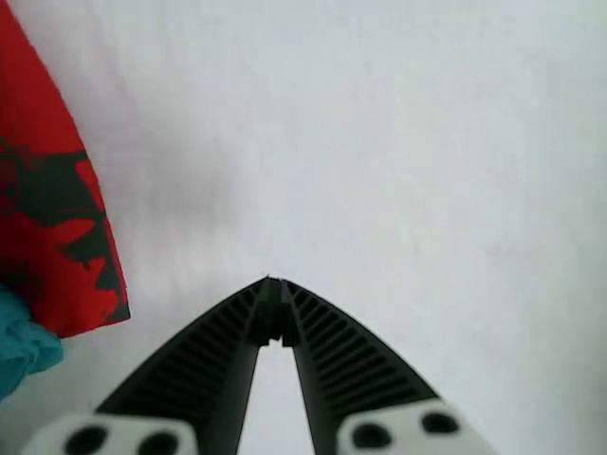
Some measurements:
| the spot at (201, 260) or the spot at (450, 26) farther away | the spot at (201, 260) |
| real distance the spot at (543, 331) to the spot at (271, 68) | 14.1 cm |
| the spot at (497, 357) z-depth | 17.2 cm |
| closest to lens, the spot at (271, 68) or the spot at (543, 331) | the spot at (271, 68) |
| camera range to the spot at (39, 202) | 12.4 cm |
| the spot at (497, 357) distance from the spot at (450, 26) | 12.5 cm |
